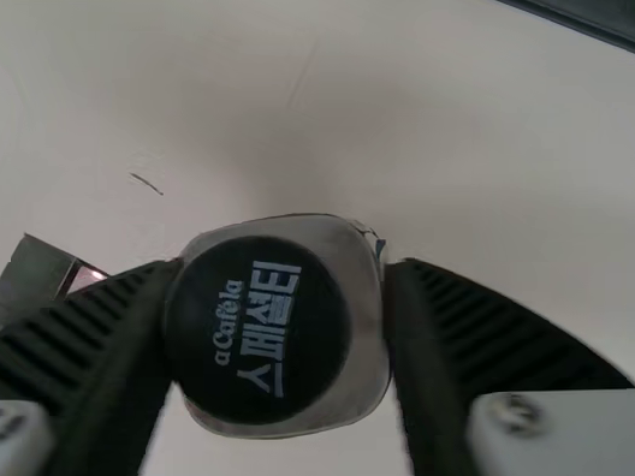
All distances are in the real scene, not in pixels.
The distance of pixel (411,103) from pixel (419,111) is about 6 millimetres.
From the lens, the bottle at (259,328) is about 91 millimetres away.
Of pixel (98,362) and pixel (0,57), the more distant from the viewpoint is pixel (0,57).
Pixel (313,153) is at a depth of 269 millimetres.
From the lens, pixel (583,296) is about 251 millimetres away.
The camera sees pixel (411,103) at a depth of 273 millimetres.
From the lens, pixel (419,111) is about 272 millimetres away.
